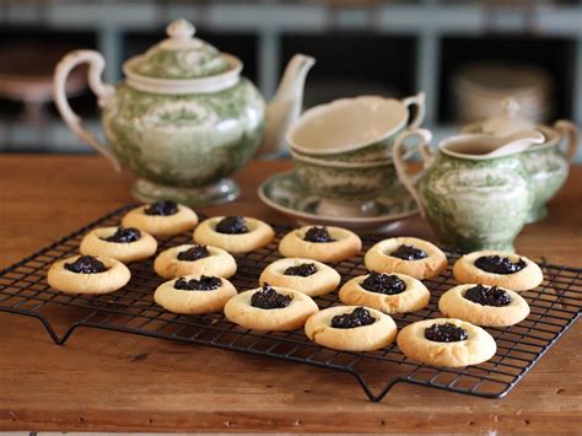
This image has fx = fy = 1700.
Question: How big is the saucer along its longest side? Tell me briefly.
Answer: It's 0.5 ft long.

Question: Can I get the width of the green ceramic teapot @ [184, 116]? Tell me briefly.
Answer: 0.7 ft, roughly.

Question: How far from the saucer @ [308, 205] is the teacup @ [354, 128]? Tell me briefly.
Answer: 0.3 ft

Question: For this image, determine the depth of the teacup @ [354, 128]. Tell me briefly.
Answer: The teacup @ [354, 128] sits about 4.9 ft away.

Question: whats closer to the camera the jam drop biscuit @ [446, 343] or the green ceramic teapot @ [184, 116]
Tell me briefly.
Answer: The jam drop biscuit, by the look of it.

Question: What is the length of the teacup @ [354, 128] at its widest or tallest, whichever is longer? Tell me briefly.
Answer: Roughly 0.4 ft.

